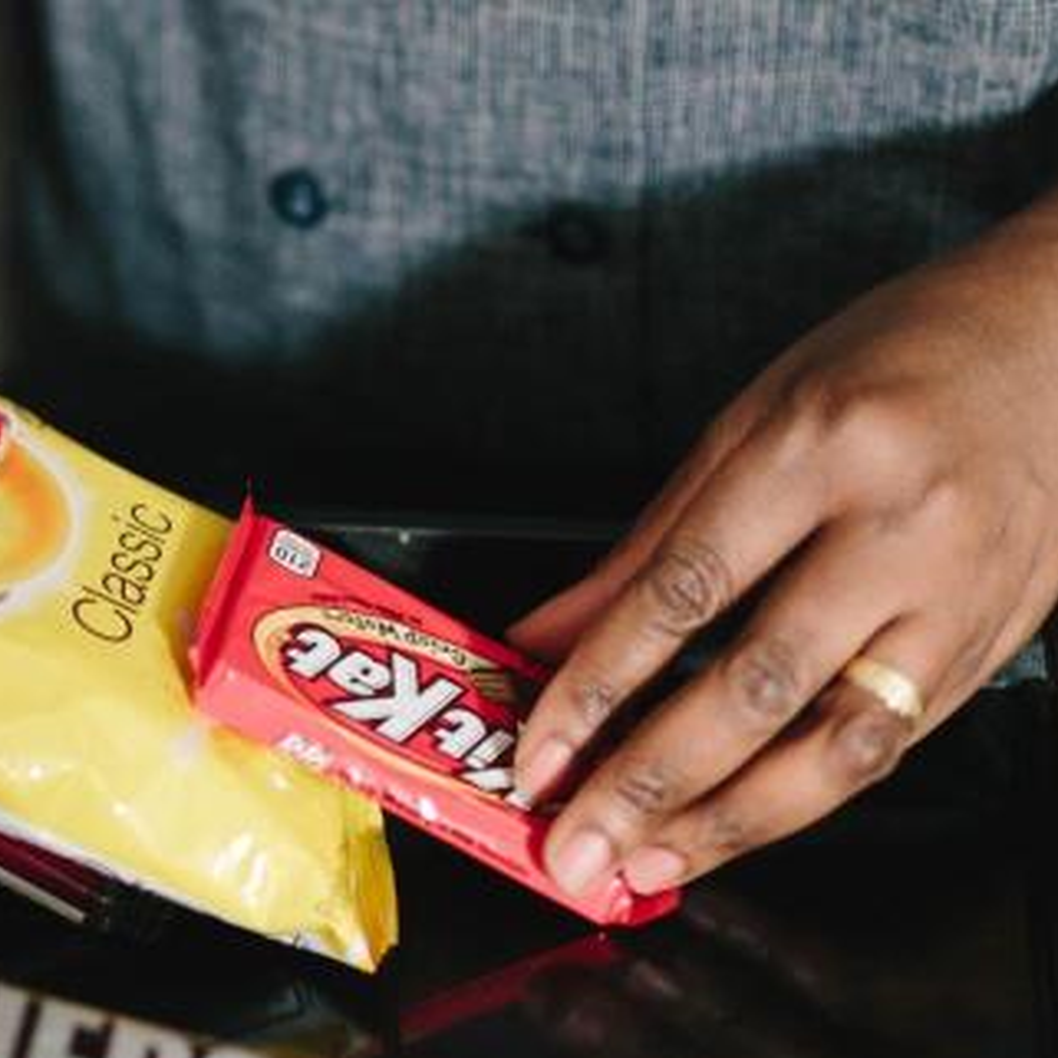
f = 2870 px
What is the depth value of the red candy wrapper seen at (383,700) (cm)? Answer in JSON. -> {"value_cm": 51.4}
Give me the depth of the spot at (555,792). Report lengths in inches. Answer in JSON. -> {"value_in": 20.0}
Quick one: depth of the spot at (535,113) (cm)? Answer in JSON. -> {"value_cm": 65.9}
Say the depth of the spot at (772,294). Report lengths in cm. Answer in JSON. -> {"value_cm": 67.3}
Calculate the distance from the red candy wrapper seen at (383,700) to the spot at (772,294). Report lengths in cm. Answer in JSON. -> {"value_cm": 21.0}
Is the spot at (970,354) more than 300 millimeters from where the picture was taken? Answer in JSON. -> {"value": true}
